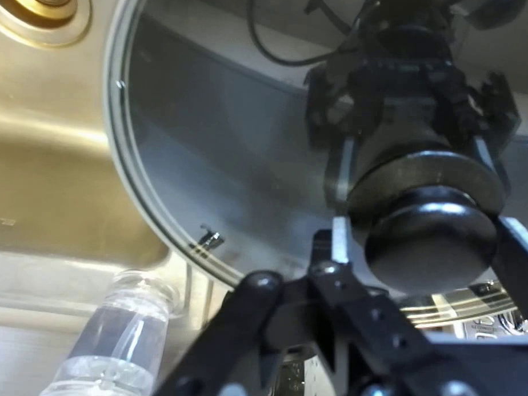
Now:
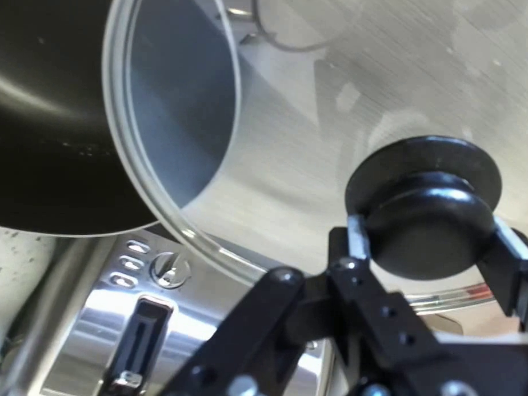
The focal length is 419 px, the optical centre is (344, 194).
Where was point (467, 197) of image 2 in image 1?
moved
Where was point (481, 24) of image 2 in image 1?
out of view
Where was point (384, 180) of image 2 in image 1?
moved
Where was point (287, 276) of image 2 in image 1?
on the gripper
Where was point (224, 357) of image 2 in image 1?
on the gripper
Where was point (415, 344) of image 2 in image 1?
on the gripper
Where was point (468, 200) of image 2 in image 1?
moved
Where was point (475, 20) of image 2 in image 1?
out of view
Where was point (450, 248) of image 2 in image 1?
moved
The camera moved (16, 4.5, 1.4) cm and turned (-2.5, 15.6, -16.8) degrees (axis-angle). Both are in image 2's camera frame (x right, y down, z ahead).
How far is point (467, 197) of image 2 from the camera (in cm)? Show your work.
Match in image 1: it moved, so can't triangulate
Depth ≈ 14.5 cm
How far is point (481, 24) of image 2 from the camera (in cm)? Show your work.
Match in image 1: out of view, so can't triangulate
Depth ≈ 26.3 cm
